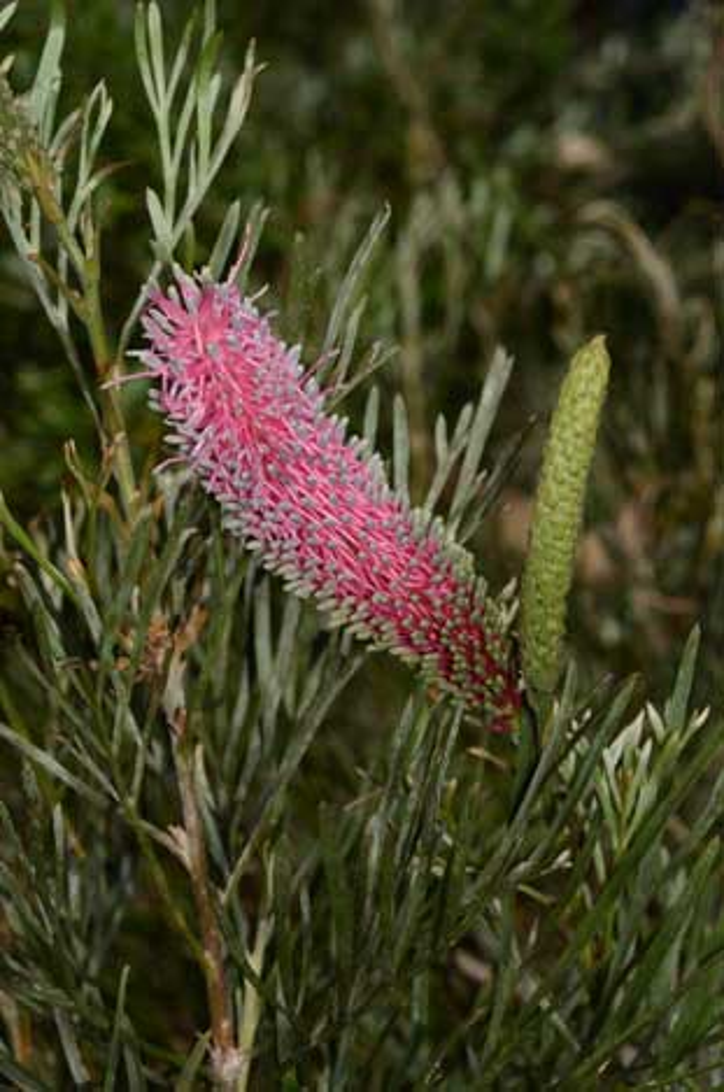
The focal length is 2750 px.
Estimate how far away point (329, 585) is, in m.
0.462
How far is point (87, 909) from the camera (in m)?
0.543
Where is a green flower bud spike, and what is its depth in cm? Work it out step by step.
Position in the image: (559, 522)
Opposite edges: (531, 704), (592, 341)
Size in pixels = √((592 − 531)² + (704 − 341)²) = 368 px
Physical size ≈ 6.0 cm
Distance from the camera = focal length × physical size / size in pixels = 2750 × 6.0 / 368 = 44.8 cm
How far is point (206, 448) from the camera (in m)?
0.458
